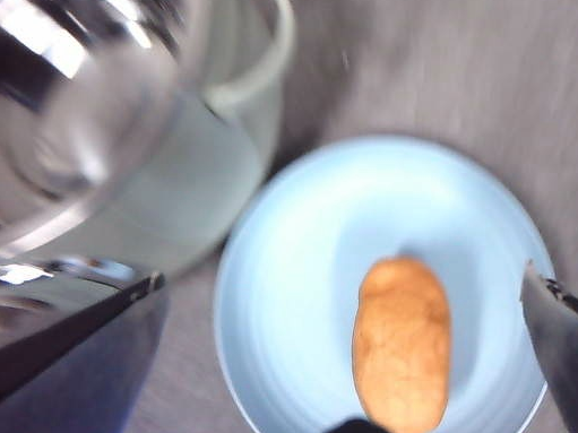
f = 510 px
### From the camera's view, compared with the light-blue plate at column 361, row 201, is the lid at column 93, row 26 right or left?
Left

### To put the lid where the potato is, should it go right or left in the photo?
Right

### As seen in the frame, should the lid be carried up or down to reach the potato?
Down

